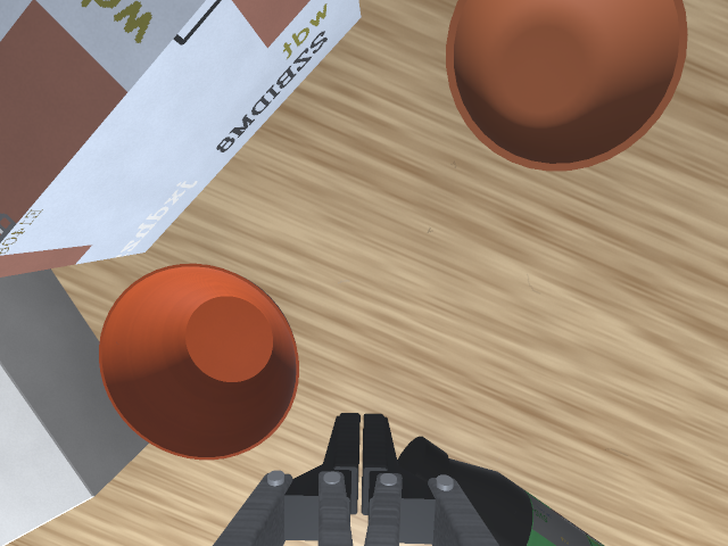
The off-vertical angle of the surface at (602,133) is 35 deg.
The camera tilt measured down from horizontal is 81 deg.
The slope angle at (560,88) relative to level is 0 deg.
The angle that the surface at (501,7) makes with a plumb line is 44 deg.
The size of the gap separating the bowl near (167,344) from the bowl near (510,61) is 0.104 meters.
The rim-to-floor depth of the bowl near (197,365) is 0.035 meters.
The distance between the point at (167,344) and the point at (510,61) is 0.203 meters.
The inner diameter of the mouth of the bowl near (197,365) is 0.082 meters.
